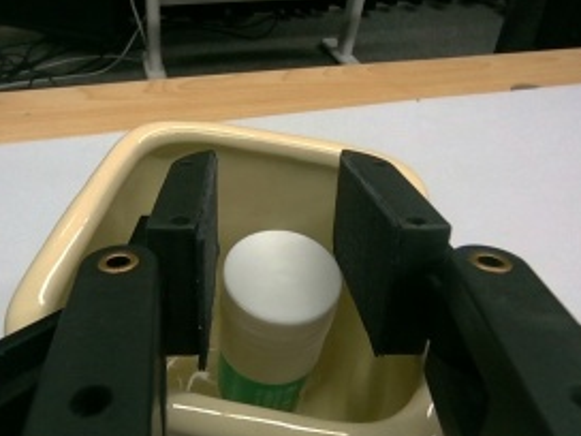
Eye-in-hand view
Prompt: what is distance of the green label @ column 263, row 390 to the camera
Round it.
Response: 10 cm

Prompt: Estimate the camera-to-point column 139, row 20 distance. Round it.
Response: 157 cm

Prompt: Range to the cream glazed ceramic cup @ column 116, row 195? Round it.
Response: 11 cm

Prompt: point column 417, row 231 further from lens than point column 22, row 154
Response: no

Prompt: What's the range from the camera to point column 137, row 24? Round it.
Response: 161 cm

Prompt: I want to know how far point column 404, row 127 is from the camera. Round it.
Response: 35 cm

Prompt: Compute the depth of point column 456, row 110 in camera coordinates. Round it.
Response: 38 cm

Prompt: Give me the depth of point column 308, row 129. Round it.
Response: 34 cm

